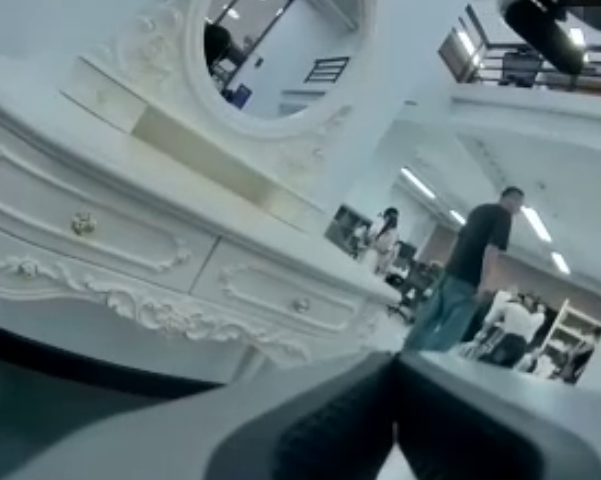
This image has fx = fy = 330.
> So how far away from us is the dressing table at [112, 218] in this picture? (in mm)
Depth: 465mm.
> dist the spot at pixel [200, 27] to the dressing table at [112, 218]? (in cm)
roughly 53.1cm
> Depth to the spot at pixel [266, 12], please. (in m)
It's 0.812m away.
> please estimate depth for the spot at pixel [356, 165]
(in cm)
Somewhere near 108.8cm.
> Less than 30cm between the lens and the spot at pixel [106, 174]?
no
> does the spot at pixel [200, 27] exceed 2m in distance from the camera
no
